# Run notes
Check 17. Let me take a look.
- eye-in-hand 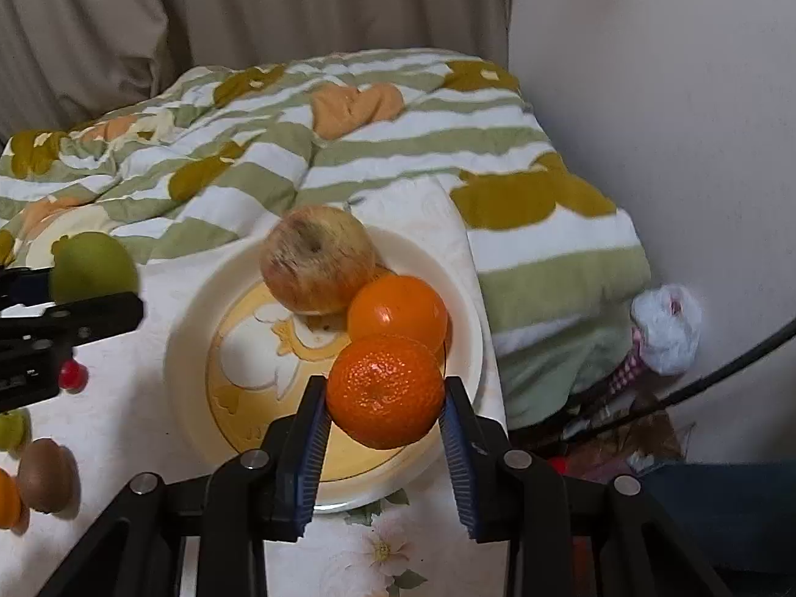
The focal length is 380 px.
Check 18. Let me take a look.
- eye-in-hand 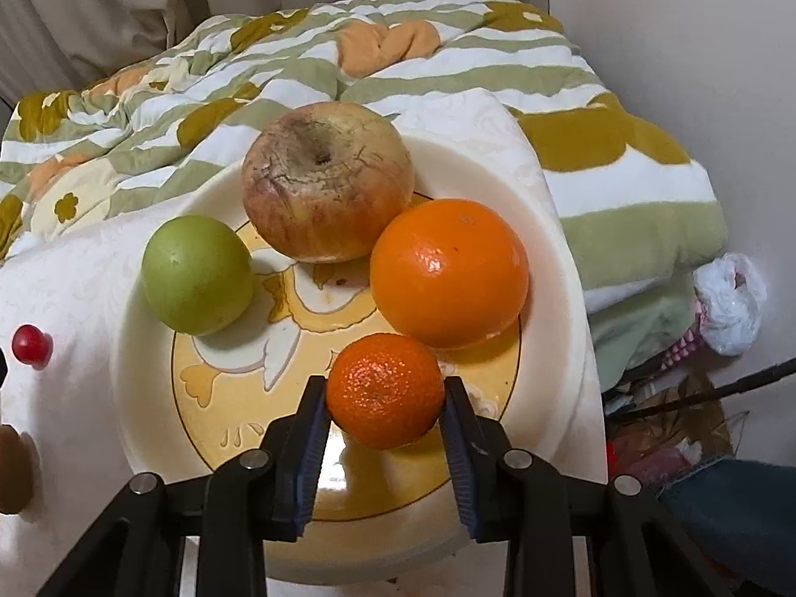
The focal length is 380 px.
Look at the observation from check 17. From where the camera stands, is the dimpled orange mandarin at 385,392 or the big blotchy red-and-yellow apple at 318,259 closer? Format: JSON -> {"result": "dimpled orange mandarin"}
